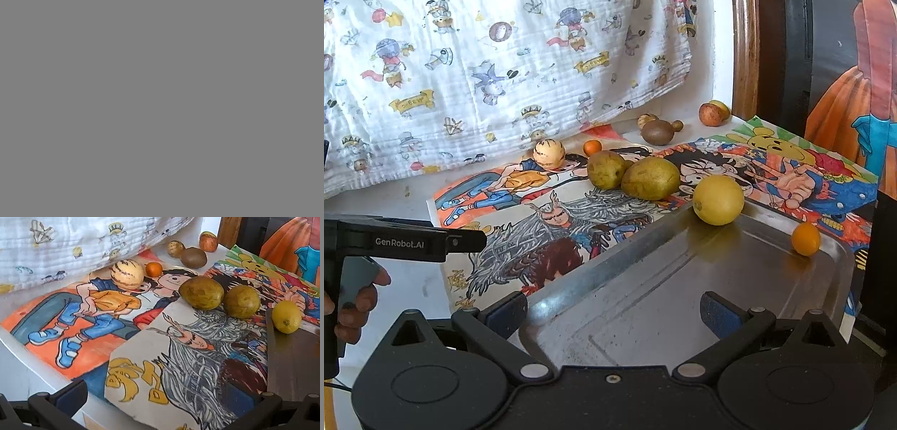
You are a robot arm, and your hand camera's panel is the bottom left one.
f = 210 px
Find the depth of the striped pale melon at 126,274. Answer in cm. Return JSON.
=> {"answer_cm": 31.6}
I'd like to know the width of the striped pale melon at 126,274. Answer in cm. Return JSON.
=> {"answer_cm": 5.3}
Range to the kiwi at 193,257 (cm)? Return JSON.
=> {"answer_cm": 46.4}
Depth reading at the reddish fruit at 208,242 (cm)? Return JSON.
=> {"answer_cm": 62.2}
